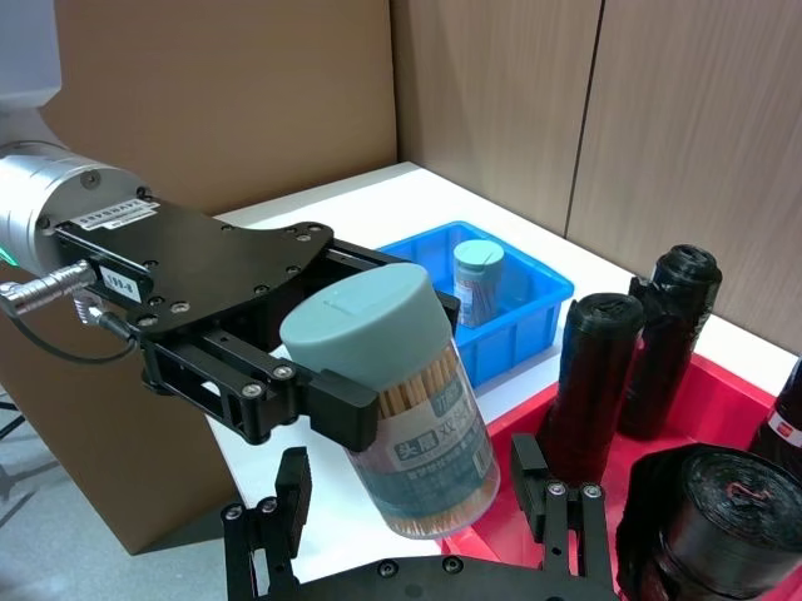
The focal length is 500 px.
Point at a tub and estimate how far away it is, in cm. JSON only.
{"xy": [414, 413], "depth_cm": 14.2}
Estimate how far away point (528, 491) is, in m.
0.144
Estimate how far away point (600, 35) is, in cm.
52.3
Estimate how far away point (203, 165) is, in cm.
74.0
